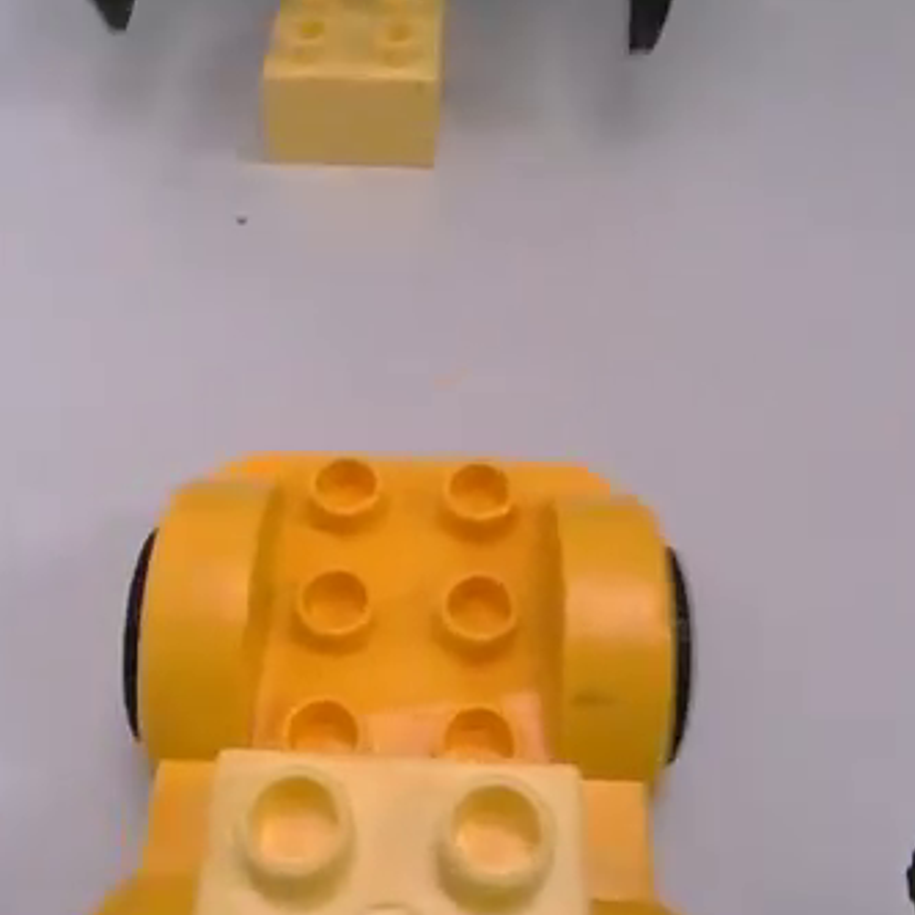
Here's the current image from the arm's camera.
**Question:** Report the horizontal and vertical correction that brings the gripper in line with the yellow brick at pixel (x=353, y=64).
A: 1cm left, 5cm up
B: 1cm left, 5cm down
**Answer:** A

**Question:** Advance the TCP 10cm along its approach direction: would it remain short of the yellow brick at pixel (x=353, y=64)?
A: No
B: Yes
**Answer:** B

